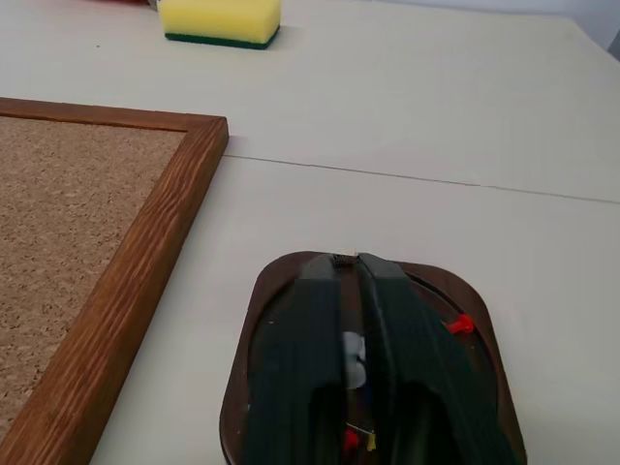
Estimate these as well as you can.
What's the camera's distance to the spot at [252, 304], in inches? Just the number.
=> 5.8
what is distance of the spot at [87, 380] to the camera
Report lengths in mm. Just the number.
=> 119
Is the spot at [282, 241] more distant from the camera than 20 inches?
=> no
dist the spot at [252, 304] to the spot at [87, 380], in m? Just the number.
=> 0.059
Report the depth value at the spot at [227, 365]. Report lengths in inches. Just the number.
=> 5.4
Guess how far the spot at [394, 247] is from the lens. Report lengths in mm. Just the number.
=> 191
